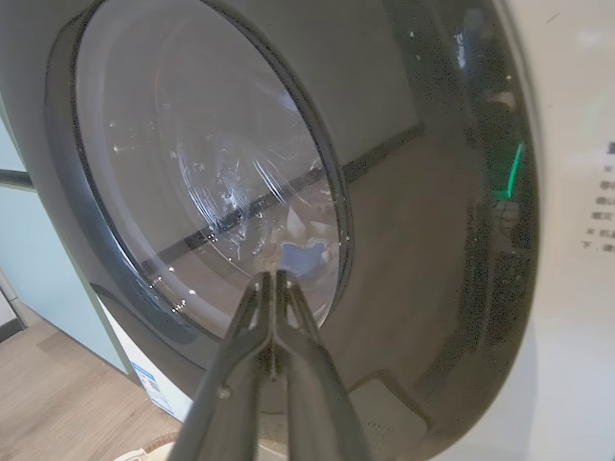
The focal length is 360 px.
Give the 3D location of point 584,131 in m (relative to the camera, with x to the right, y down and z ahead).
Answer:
(0.098, -0.035, 0.133)

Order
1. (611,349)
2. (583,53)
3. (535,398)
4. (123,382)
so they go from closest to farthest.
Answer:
(583,53) < (611,349) < (535,398) < (123,382)

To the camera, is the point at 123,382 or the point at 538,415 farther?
the point at 123,382

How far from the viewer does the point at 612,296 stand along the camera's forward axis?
15.5 centimetres

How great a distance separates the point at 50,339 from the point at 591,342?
3.760 feet

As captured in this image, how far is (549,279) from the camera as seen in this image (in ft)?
0.55

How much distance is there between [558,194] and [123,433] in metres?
0.77

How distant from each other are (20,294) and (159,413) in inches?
21.67

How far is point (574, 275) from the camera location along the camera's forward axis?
160 millimetres

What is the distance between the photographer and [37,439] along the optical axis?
637 mm

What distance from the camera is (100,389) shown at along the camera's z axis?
2.420 feet

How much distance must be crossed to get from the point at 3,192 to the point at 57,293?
20.0 cm

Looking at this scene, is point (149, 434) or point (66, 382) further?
point (66, 382)

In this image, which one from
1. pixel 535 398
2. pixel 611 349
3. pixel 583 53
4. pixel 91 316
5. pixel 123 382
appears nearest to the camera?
pixel 583 53

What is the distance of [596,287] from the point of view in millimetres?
156

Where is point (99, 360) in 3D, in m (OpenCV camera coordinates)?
(-0.503, 0.316, 0.816)

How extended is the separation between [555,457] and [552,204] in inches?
6.32

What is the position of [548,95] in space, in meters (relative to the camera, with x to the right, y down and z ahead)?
(0.086, -0.048, 0.135)

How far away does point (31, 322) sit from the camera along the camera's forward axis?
1.00m

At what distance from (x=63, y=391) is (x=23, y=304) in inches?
16.26

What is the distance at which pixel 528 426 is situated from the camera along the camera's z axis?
210mm

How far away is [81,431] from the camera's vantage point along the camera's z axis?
64.5cm

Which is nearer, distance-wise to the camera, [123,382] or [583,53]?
[583,53]
